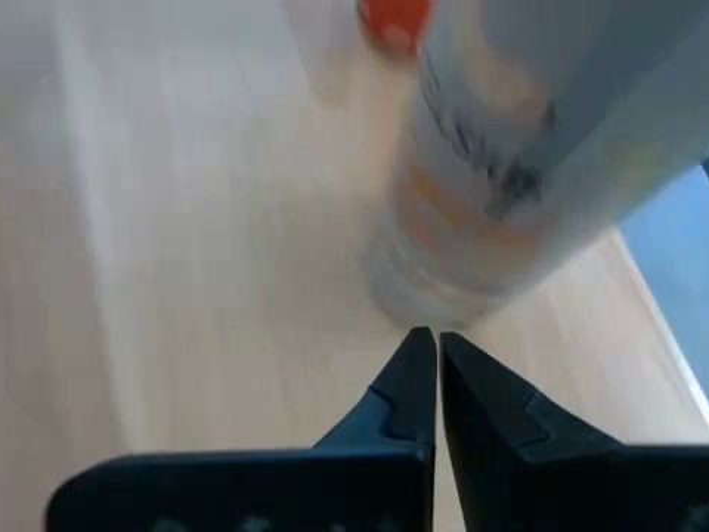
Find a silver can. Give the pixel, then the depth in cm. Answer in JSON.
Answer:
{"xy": [510, 163], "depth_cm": 9.4}

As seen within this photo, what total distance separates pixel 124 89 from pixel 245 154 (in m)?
0.06

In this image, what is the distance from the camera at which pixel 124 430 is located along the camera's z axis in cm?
15.4

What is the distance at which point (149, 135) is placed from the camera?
19.3cm

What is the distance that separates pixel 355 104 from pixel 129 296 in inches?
4.70

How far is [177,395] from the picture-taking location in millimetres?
159

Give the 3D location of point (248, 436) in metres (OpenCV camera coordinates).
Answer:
(-0.033, 0.055, 0.157)

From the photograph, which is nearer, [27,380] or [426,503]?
[426,503]

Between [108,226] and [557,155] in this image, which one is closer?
[557,155]

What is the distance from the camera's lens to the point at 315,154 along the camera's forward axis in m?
0.20

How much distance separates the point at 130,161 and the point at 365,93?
0.10 m

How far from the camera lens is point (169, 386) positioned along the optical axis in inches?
6.29

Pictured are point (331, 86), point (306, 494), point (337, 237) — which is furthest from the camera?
point (331, 86)

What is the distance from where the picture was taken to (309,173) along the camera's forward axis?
196 millimetres

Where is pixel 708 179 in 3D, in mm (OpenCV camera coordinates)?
(1143, -280, 1435)

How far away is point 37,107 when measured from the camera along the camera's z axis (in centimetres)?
24.0

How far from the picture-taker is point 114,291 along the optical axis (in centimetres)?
16.9

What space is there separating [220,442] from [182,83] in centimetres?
14.2
